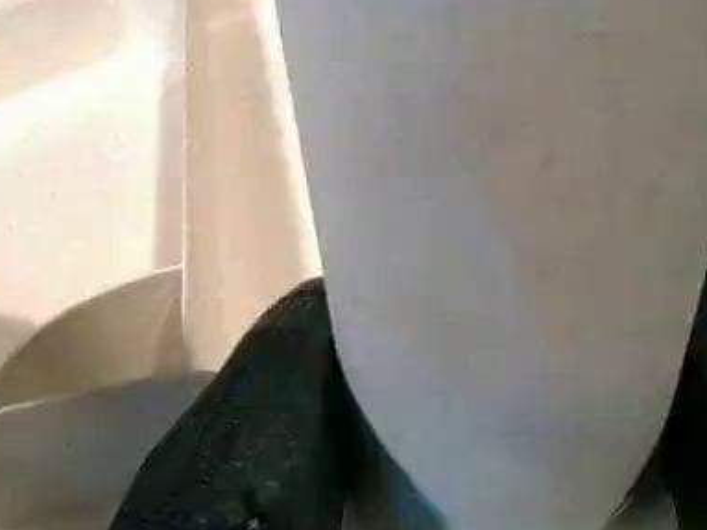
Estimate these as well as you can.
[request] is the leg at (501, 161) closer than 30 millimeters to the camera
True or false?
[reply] false
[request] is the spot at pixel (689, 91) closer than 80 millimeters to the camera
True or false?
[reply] true
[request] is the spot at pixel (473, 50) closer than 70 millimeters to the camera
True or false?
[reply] true
